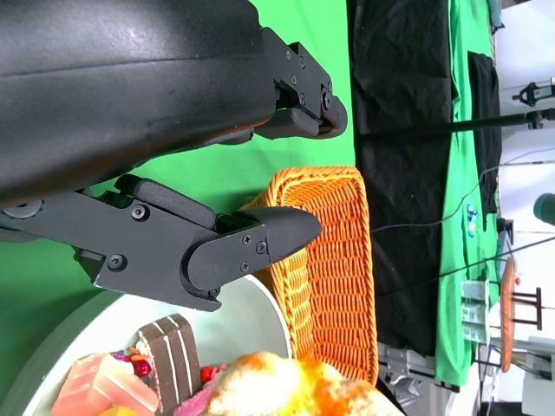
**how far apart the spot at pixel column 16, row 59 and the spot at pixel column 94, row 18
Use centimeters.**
1.6

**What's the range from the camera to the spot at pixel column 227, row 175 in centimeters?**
35.4

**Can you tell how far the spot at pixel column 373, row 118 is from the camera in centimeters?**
93.4

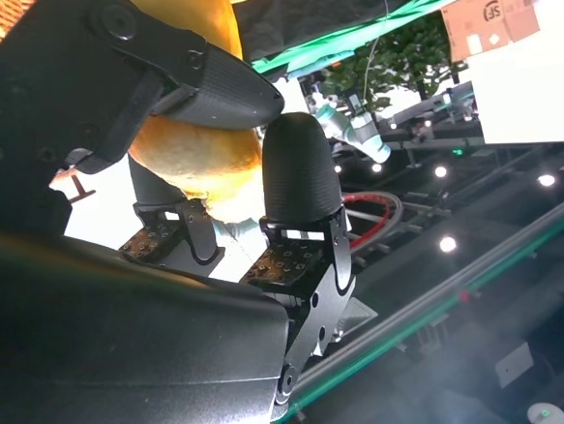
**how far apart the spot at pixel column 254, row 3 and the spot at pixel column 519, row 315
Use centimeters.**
308.3

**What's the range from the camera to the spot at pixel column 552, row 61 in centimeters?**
205.6

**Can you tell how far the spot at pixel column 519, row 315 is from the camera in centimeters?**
288.9

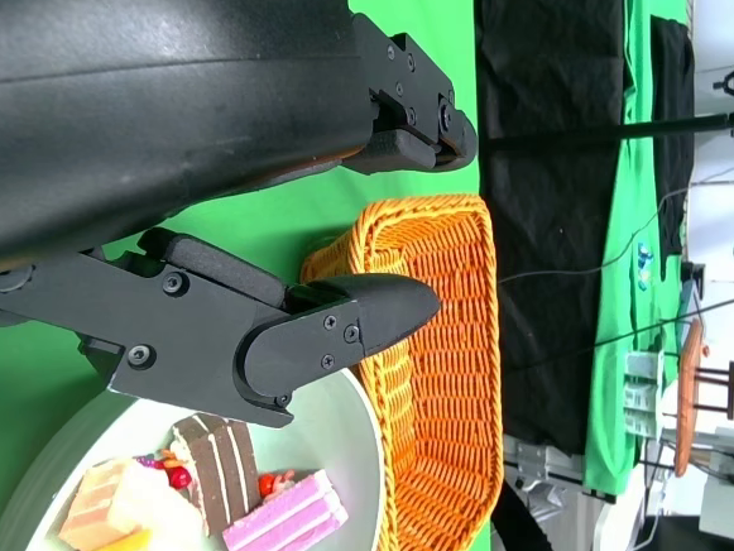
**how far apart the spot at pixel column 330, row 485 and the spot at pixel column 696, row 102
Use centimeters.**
140.9

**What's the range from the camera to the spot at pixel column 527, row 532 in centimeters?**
130.7

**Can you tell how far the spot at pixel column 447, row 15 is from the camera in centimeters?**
52.8

